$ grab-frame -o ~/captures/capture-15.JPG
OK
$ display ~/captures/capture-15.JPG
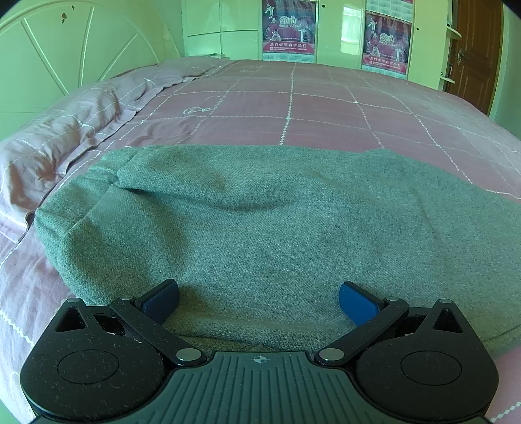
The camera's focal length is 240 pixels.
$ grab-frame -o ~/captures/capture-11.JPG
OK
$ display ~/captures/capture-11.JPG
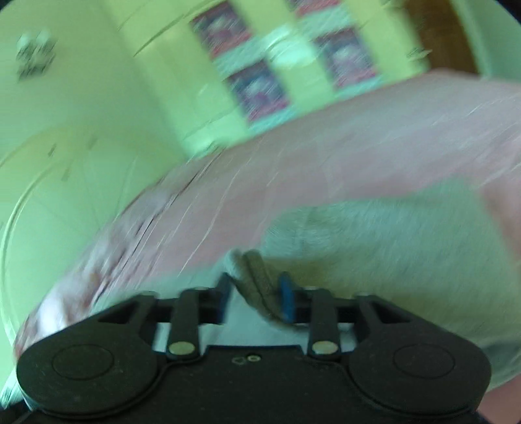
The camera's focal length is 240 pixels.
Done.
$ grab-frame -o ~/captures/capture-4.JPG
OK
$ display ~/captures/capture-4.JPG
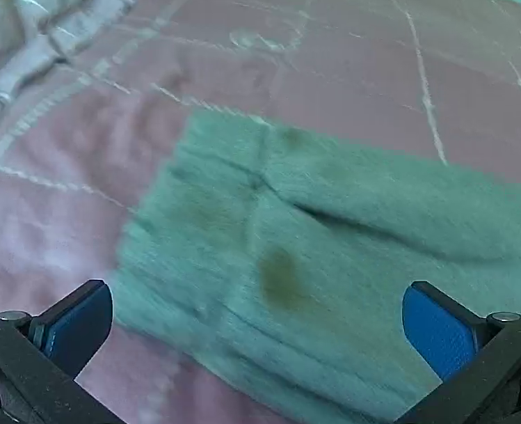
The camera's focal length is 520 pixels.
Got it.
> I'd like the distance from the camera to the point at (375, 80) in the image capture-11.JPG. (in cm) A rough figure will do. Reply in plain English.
The camera is 150 centimetres from the point at (375, 80) in the image capture-11.JPG.
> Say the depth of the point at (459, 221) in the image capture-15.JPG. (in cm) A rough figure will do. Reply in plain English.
Estimated at 18 centimetres.
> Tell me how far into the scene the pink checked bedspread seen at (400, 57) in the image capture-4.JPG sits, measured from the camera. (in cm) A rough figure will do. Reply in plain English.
The camera is 57 centimetres from the pink checked bedspread seen at (400, 57) in the image capture-4.JPG.
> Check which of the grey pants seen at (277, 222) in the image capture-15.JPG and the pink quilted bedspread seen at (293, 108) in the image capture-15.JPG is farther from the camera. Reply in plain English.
That's the pink quilted bedspread.
